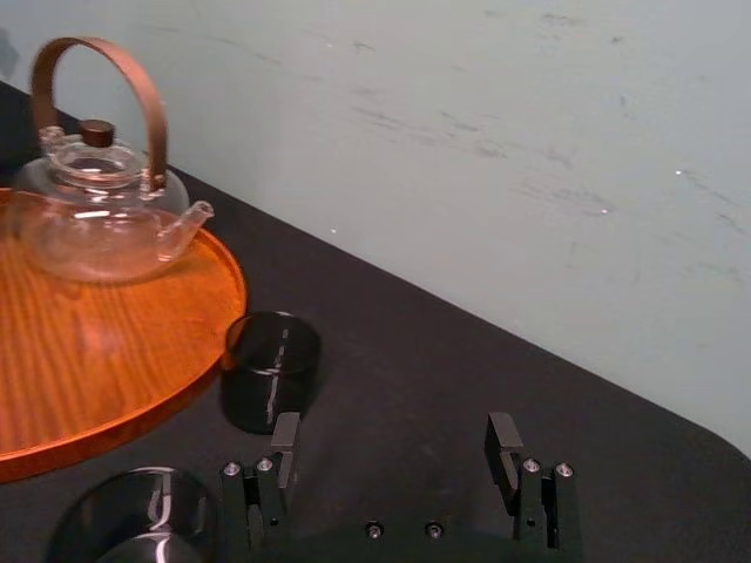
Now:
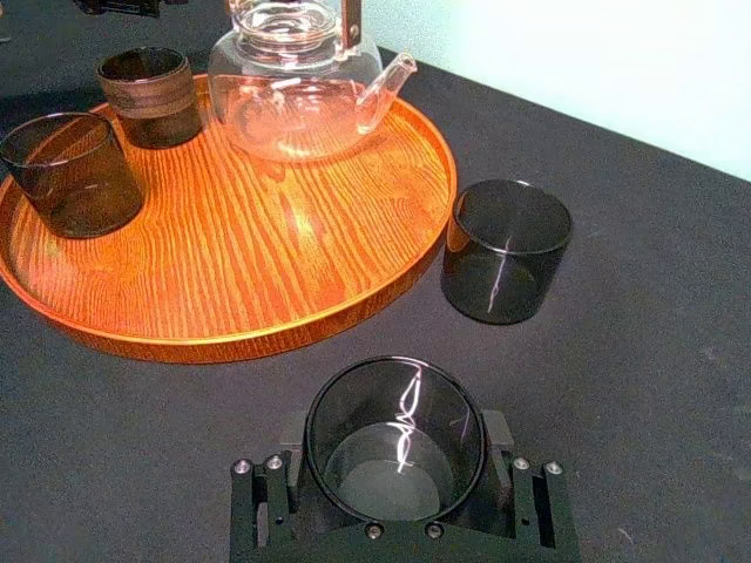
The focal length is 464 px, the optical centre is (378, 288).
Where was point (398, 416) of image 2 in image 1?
[151, 526]
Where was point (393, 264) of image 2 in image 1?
[176, 381]
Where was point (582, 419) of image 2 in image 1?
[322, 511]
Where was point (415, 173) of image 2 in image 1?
[212, 297]
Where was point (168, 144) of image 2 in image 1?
out of view
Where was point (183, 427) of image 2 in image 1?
out of view
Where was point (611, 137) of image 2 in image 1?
[381, 274]
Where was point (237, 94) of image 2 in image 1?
[39, 216]
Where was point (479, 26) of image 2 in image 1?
[282, 177]
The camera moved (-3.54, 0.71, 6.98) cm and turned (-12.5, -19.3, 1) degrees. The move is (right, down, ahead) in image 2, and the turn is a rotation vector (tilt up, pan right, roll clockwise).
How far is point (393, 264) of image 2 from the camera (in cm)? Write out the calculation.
In image 1: (176, 381)
Lens distortion: small
Corrected for the turn = (176, 381) rotated by (12.5, 19.3, -1) degrees = (347, 276)
Parallax in x = 347 − 393 = -46 px
Pixels from centre = 347 − 378 = -31 px
Depth = (focal length × move right − pixels from centre × move ahead) / parallax = (464 × (-3.54) − (-31) × 6.98) / (-46) = (-1642.56 − (-216.38)) / (-46) = -1426.18 / (-46) = 31.0 cm
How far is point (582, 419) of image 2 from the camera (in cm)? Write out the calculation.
In image 1: (322, 511)
Lens distortion: small
Corrected for the turn = (322, 511) rotated by (12.5, 19.3, -1) degrees = (482, 398)
Parallax in x = 482 − 582 = -100 px
Pixels from centre = 482 − 378 = 104 px
Depth = (focal length × move right − pixels from centre × move ahead) / parallax = (464 × (-3.54) − 104 × 6.98) / (-100) = (-1642.56 − 725.92) / (-100) = -2368.48 / (-100) = 23.7 cm
